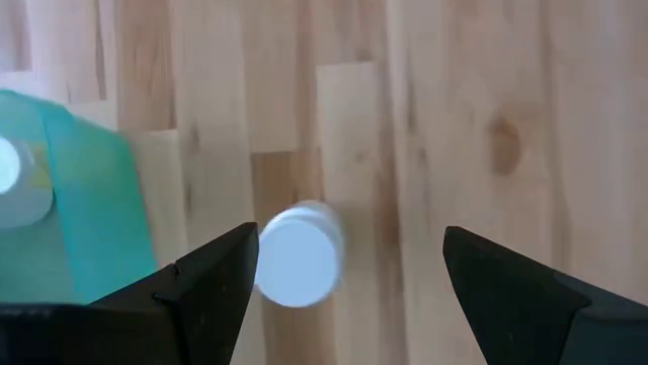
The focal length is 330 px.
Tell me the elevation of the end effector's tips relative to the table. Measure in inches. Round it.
4 in.
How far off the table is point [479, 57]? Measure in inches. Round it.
0 in.
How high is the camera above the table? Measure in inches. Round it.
8 in.
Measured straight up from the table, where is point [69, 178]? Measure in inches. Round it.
2 in.
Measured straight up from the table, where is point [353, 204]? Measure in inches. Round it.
0 in.
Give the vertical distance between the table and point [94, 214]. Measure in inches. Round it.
2 in.
